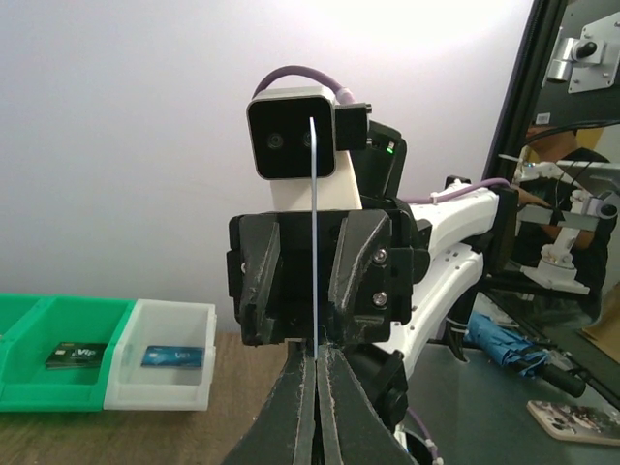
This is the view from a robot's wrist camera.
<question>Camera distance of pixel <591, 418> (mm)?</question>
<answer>610 mm.</answer>
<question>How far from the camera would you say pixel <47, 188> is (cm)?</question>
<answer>67.2 cm.</answer>
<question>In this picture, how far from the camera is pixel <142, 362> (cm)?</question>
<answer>56.8 cm.</answer>
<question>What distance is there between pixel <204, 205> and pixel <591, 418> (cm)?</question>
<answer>74.6 cm.</answer>
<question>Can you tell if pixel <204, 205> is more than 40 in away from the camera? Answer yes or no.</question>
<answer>No.</answer>
